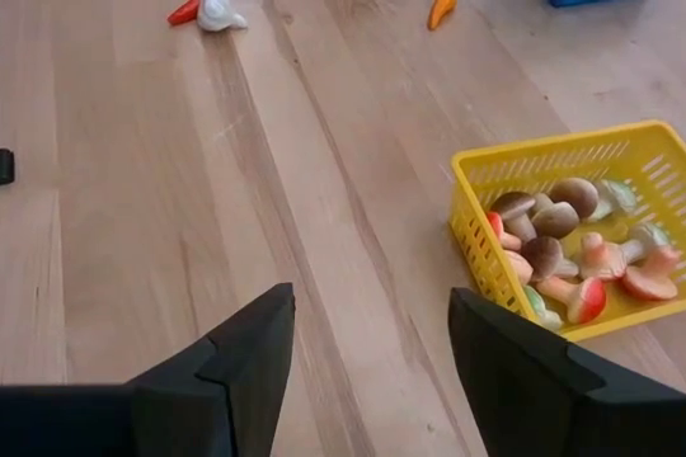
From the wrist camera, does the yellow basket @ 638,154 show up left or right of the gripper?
Right

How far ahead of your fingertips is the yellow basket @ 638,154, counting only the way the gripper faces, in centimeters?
Around 17 cm

